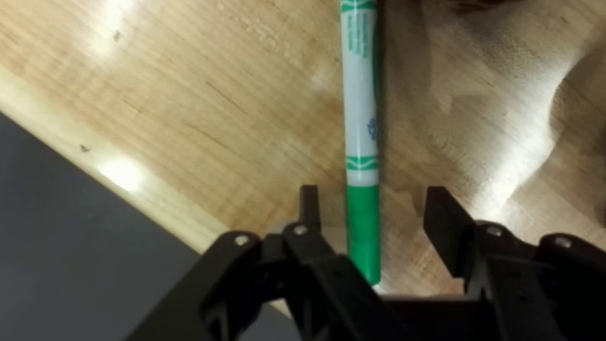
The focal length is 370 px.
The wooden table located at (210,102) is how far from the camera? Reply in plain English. I'd say 178 millimeters.
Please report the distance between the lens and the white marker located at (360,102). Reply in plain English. It's roughly 159 millimeters from the lens.
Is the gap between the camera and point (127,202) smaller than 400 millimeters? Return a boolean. True
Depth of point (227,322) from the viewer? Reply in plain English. 98 millimeters from the camera.
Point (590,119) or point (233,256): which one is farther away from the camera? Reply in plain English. Point (590,119), it's more distant.
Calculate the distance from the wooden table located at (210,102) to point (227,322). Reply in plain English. approx 110 millimeters
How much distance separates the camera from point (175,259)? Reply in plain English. I'd estimate 195 millimeters.
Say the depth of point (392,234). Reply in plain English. It's 182 millimeters away.
